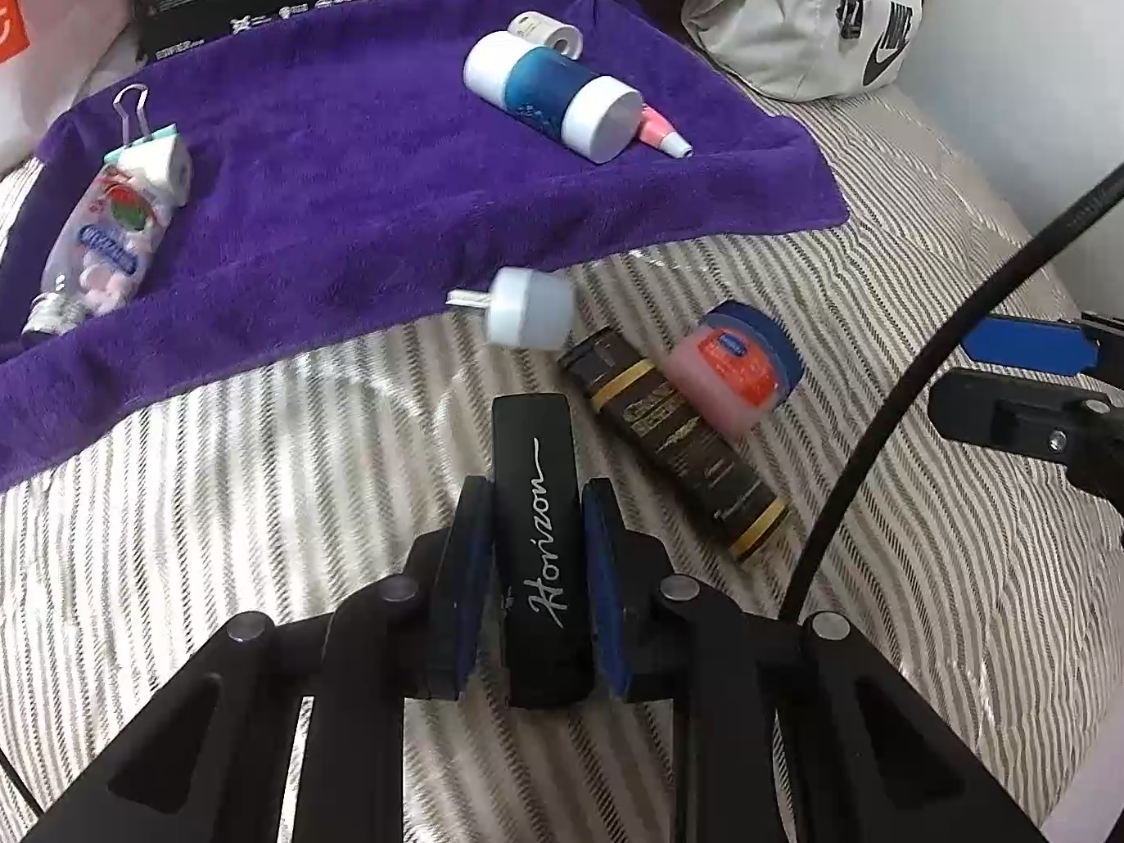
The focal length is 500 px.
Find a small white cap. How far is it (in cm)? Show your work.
Pixel: (532, 309)
Opposite edges: (447, 300), (574, 314)
Size in pixels = sqrt((574 - 447)^2 + (314 - 300)^2) = 128 px
Real size ≈ 3.8 cm
Distance from the camera = focal length * real size / size in pixels = 500 * 3.8 / 128 = 14.8 cm
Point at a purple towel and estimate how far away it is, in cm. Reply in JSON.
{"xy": [348, 190], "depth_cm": 17.8}
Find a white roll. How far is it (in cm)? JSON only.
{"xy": [545, 33], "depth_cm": 22.0}
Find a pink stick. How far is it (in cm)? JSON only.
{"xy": [661, 132], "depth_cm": 20.2}
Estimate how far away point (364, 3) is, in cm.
22.1
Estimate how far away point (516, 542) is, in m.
0.109
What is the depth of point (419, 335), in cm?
15.1
